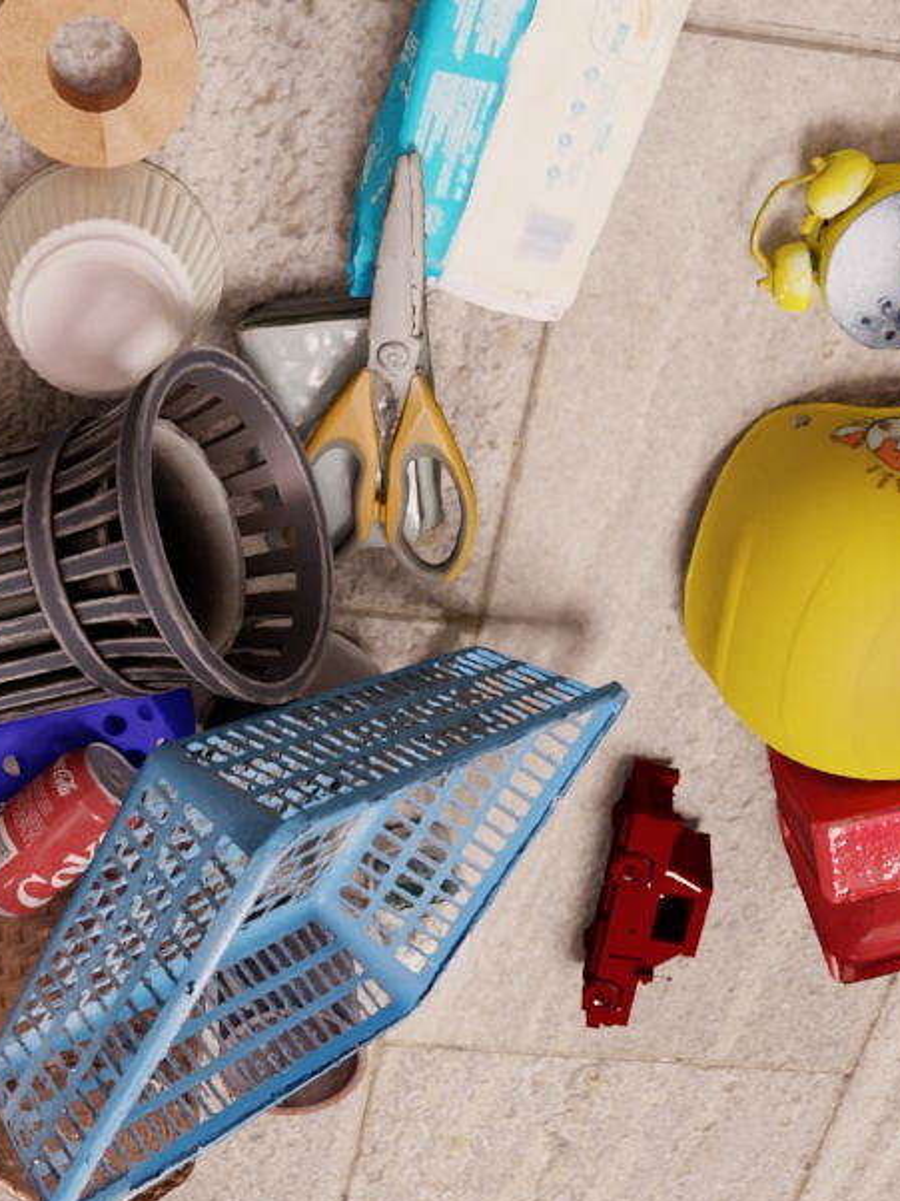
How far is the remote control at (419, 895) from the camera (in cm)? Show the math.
Opposite edges: (395, 816), (430, 963)
Actual span across the line of sight ≈ 9.4 cm
Span in the image = √((430 − 395)² + (963 − 816)²) = 151 px
Focal length ≈ 1830 px
Depth = focal length × actual span ÷ span in the image = 1830 × 9.4 ÷ 151 = 113.9 cm
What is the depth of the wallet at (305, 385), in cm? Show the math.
Opposite edges: (318, 291), (445, 559)
Actual span across the line of sight ≈ 15.1 cm
Span in the image = √((445 − 318)² + (559 − 291)²) = 297 px
Depth = focal length × actual span ÷ span in the image = 1830 × 15.1 ÷ 297 = 93.0 cm
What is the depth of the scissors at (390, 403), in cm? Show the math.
Opposite edges: (398, 157), (461, 567)
Actual span across the line of sight ≈ 20.0 cm
Span in the image = √((461 − 398)² + (567 − 157)²) = 415 px
Depth = focal length × actual span ÷ span in the image = 1830 × 20.0 ÷ 415 = 88.2 cm
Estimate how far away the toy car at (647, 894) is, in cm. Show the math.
Opposite edges: (666, 762), (604, 1027)
Actual span across the line of sight ≈ 16.6 cm
Span in the image = √((666 − 604)² + (1027 − 762)²) = 272 px
Depth = focal length × actual span ÷ span in the image = 1830 × 16.6 ÷ 272 = 111.7 cm
